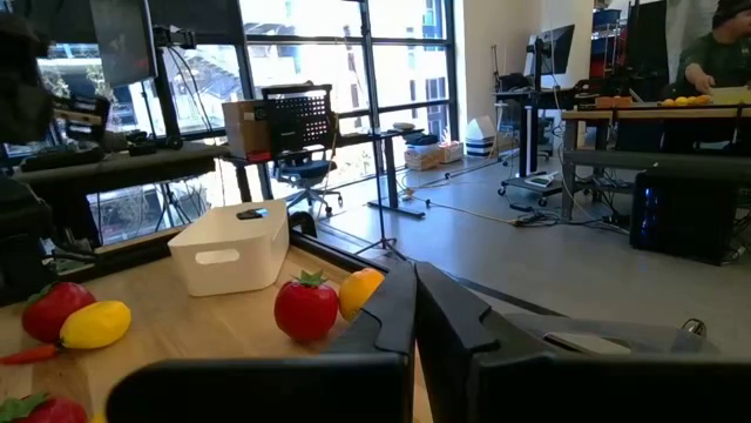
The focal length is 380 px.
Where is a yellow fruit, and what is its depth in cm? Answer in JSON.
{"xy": [95, 327], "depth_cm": 41.6}
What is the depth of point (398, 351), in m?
0.059
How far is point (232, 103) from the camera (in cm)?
243.9
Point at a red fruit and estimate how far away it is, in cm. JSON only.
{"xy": [63, 297], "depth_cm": 43.7}
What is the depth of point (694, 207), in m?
2.324
